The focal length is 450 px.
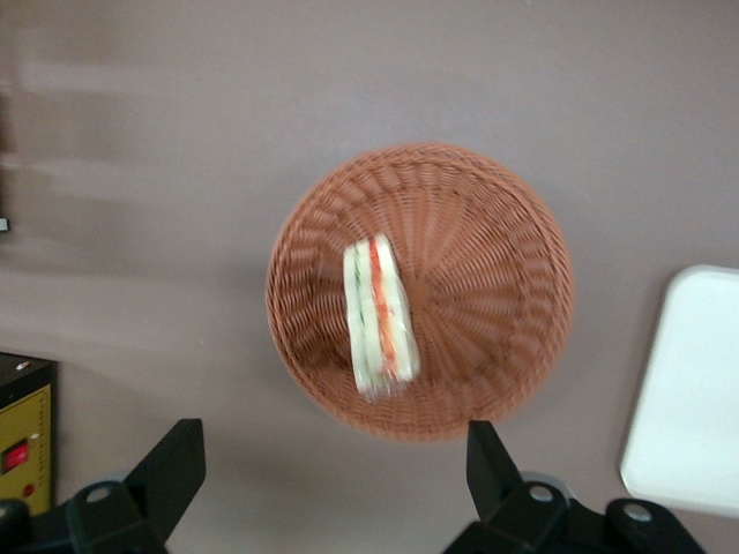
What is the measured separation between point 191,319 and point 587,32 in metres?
0.505

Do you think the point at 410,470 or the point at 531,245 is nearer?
the point at 531,245

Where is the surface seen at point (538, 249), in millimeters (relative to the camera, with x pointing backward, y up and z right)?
(-427, 32, 159)

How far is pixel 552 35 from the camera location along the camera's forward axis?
431 mm

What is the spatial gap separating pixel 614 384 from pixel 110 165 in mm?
598

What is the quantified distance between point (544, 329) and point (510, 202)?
0.128 metres

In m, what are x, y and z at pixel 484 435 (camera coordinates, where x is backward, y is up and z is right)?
(-0.132, -0.045, 0.033)

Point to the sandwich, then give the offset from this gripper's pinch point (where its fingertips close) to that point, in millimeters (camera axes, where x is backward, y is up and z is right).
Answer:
(379, 314), offset (-232, 25, 18)

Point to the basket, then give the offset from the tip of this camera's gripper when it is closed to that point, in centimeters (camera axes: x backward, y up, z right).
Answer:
(485, 290), offset (-29.8, 4.5, 12.8)

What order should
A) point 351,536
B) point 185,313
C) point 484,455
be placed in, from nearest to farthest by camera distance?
1. point 484,455
2. point 185,313
3. point 351,536

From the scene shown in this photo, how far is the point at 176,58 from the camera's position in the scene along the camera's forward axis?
0.455 m

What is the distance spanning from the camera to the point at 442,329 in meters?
0.471

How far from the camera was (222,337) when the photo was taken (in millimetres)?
507

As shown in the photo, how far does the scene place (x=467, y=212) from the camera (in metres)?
0.452

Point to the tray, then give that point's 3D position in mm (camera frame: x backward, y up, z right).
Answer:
(693, 392), at (-484, -120, 349)

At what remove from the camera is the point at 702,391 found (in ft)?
1.585

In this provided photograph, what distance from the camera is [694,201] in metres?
0.451

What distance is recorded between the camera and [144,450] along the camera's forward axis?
538 millimetres

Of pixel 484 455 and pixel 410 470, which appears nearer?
pixel 484 455

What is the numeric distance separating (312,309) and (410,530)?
297 mm
